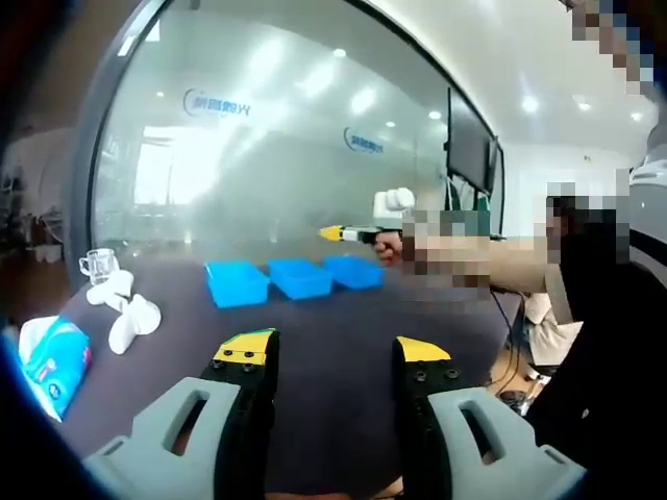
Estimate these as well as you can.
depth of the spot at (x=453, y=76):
1350mm
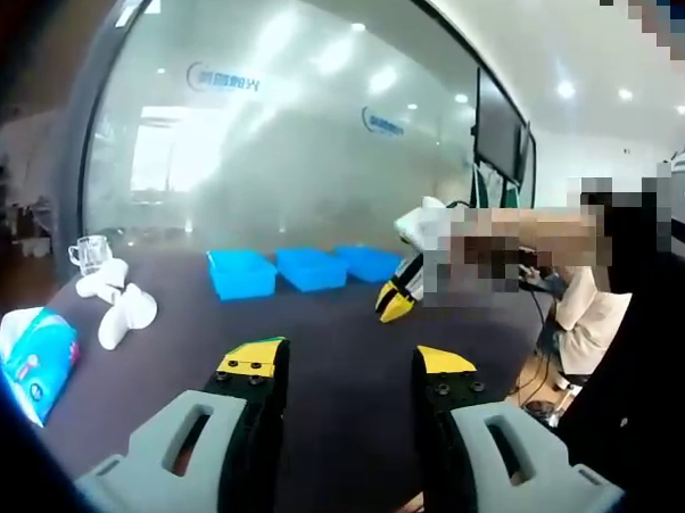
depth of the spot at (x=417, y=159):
1031mm
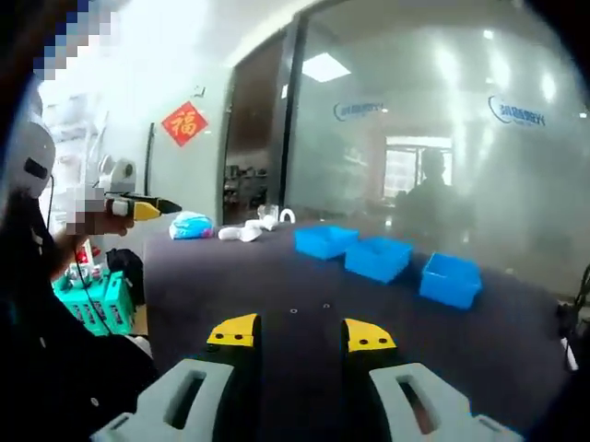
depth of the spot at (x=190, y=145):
1412mm
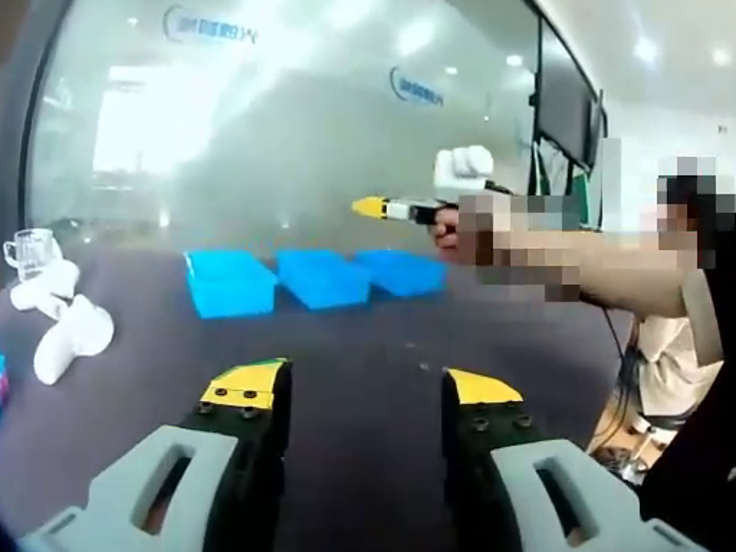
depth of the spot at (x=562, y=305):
612mm
